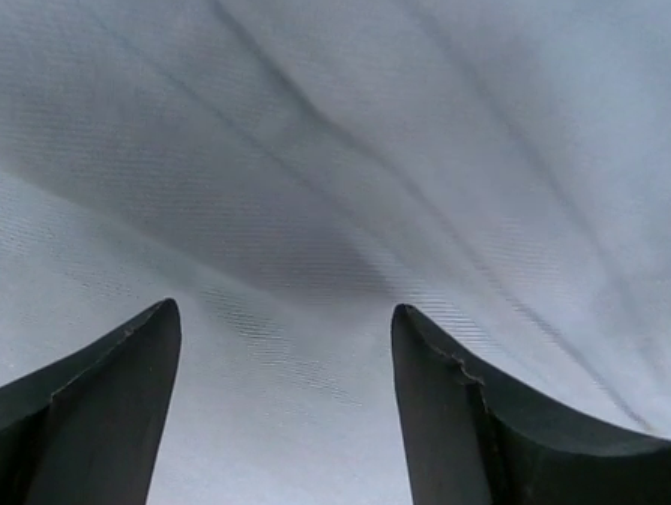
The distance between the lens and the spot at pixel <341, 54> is 4.6 inches.
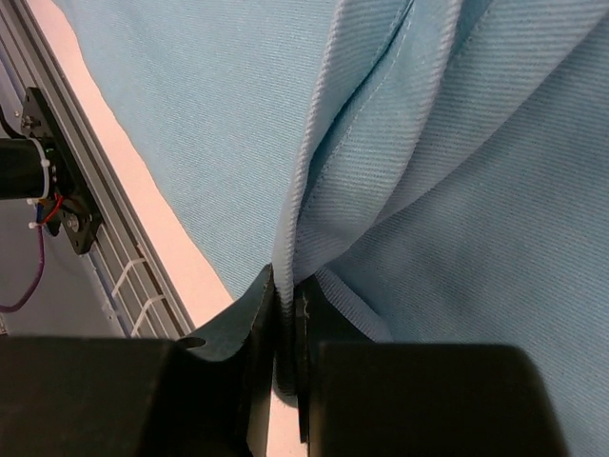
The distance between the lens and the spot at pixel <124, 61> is 9.9 inches.
